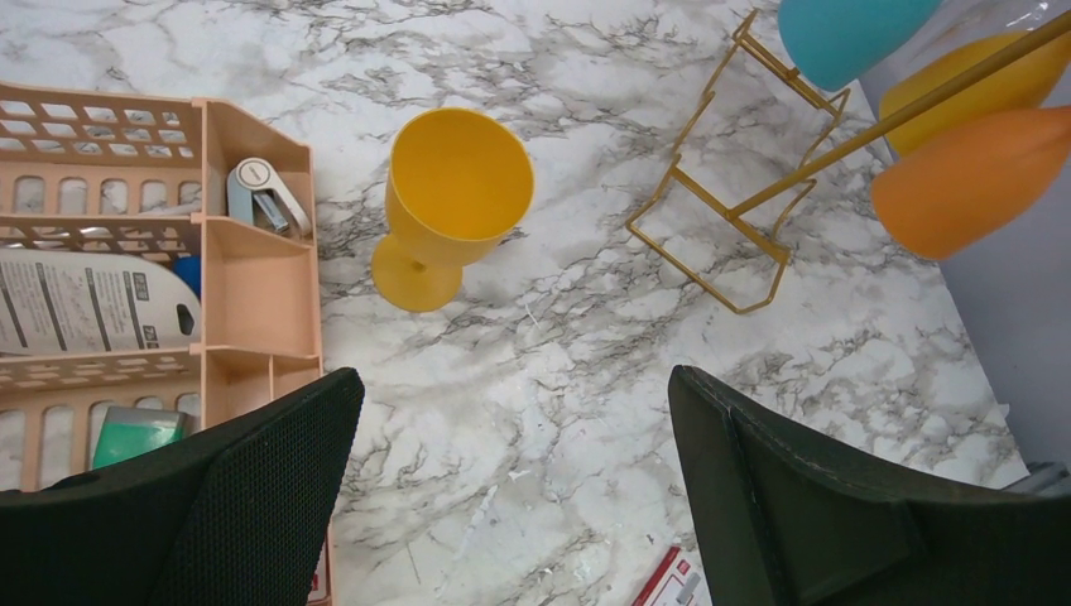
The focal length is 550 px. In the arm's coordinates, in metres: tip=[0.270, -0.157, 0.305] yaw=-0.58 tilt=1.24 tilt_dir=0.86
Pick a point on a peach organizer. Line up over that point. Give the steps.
Peach organizer: at (95, 144)
Where the gripper would land: (394, 459)
Gap right in the picture: about -0.230 m
Gap up in the picture: about 0.212 m
Picture right, in the arm's axes = (cos(yaw), sin(yaw)) = (cos(-0.58), sin(-0.58)) = (0.836, -0.548)
Picture up, in the arm's axes = (-sin(yaw), cos(yaw)) = (0.548, 0.836)
Move = gap right * picture right + gap up * picture up = -0.230 * (0.836, -0.548) + 0.212 * (0.548, 0.836) = (-0.076, 0.303) m
Goal = tip + move = (0.270, -0.157) + (-0.076, 0.303) = (0.194, 0.146) m
Length of the move = sqrt((-0.076)^2 + 0.303^2) = 0.312 m
Lined up already (within 0.02 m)? 0.312 >= 0.02, so no
